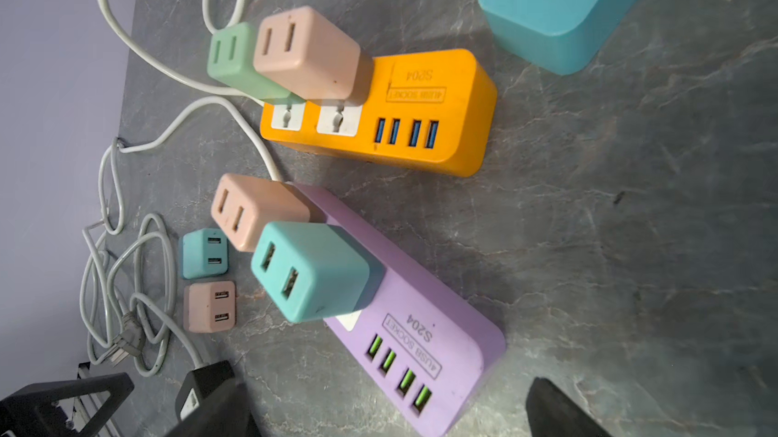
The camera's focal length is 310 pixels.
Query: Which way would a fan aimed from the teal plug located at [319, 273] at the lilac plastic power strip push the air, left or right as seen by the camera?
Result: Right.
Query: From the camera's view, is it untrue that the lilac plastic power strip is not to the left of the teal plug?
Result: No.
